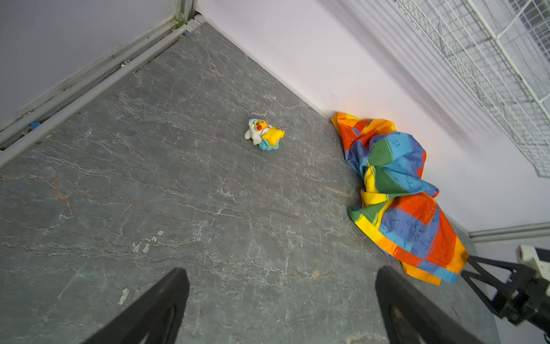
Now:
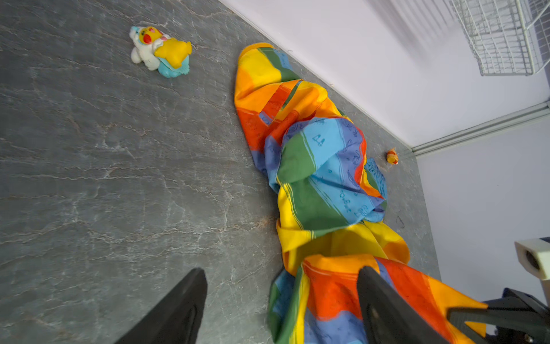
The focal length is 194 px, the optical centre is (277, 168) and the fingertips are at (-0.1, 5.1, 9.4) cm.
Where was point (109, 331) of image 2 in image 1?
[203, 329]
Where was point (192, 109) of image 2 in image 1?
[274, 172]
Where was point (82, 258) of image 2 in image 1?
[198, 267]
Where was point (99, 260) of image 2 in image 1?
[206, 272]
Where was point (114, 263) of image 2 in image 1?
[213, 277]
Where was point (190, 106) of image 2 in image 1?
[273, 170]
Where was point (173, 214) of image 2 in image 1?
[253, 250]
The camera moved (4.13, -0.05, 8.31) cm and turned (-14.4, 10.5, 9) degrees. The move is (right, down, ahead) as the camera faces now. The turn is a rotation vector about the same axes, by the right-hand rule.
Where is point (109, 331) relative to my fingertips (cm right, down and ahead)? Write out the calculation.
Same point in image 1: (203, 329)
Lens distortion: small
Corrected for the turn = (203, 329) rotated by (14.4, -10.5, -9) degrees = (196, 278)
Parallax in x = 196 - 109 = 87 px
Pixels from centre = 196 - 277 = -81 px
Depth = (focal length * move right - pixels from centre * move ahead) / parallax = (194 * 4.13 - (-81) * 8.31) / 87 = (801.22 - (-673.11)) / 87 = 1474.33 / 87 = 16.9 cm
Right of the camera: about -14.7 cm
Down from the camera: about 13.3 cm
Offset = (right, down, depth) - fingertips = (-14.7, 13.3, 16.9) - (-0.1, 5.1, 9.4) = (-14.6, 8.2, 7.5) cm
Between the fingers? no
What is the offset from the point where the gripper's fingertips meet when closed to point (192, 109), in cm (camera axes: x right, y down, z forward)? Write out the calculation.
Same point in image 1: (274, 172)
Lens distortion: small
Corrected for the turn = (274, 172) rotated by (14.4, -10.5, -9) degrees = (234, 125)
Parallax in x = 234 - 192 = 42 px
Pixels from centre = 234 - 277 = -43 px
Depth = (focal length * move right - pixels from centre * move ahead) / parallax = (194 * 4.13 - (-43) * 8.31) / 42 = (801.22 - (-357.33)) / 42 = 1158.55 / 42 = 27.6 cm
Right of the camera: about -12.2 cm
Down from the camera: about -7.9 cm
Offset = (right, down, depth) - fingertips = (-12.2, -7.9, 27.6) - (-0.1, 5.1, 9.4) = (-12.1, -13.0, 18.2) cm
Between the fingers? no
